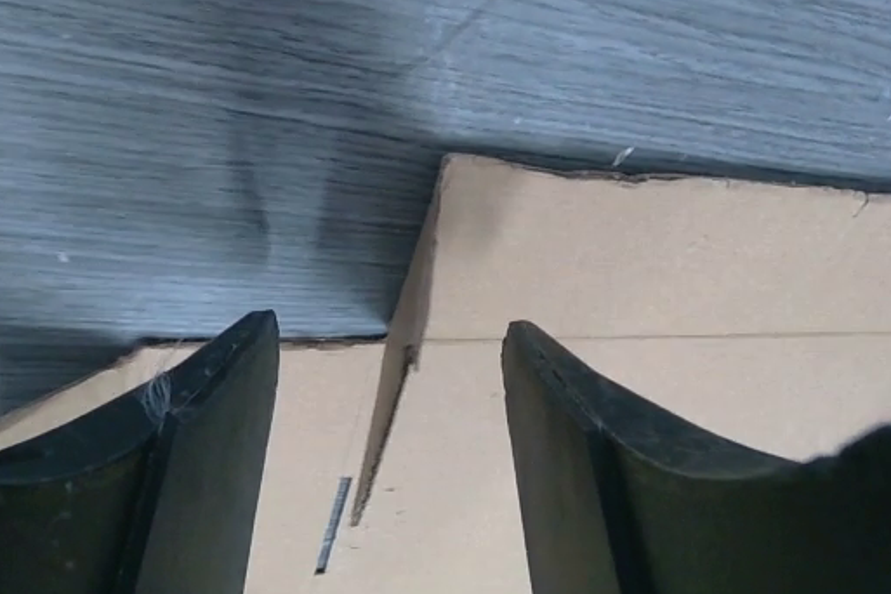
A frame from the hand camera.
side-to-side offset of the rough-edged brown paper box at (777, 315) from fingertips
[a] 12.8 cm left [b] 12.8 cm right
b

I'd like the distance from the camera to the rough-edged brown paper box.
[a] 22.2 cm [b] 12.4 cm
a

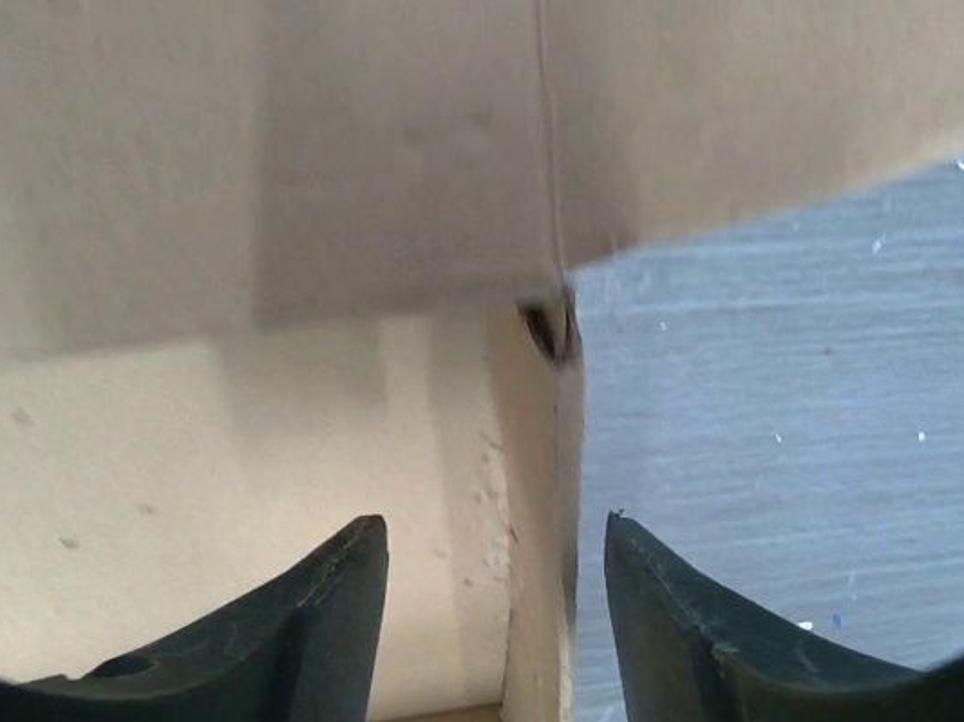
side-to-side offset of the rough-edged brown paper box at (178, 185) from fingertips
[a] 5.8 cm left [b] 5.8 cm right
a

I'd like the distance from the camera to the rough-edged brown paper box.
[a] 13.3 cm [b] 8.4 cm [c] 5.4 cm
a

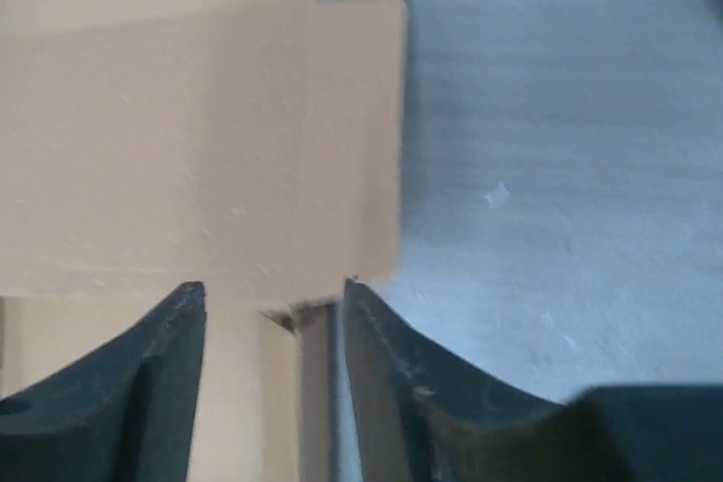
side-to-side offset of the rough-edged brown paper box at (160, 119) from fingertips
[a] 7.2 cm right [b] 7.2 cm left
b

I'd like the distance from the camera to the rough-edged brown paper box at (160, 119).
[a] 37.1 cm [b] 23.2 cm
a

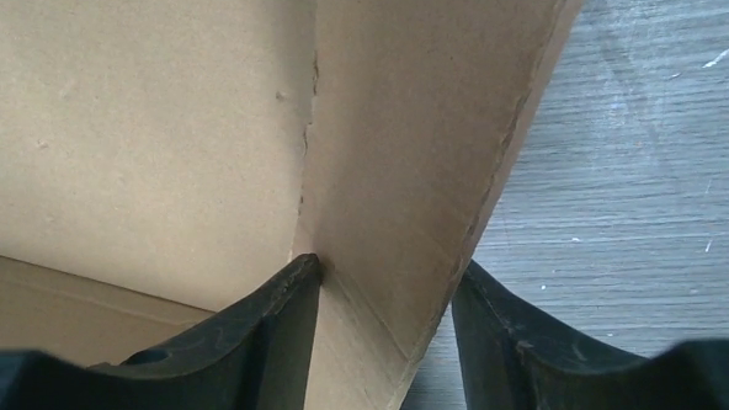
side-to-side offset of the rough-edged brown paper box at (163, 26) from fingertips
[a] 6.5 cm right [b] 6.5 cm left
b

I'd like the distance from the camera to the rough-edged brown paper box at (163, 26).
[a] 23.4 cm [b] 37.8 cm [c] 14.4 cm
c

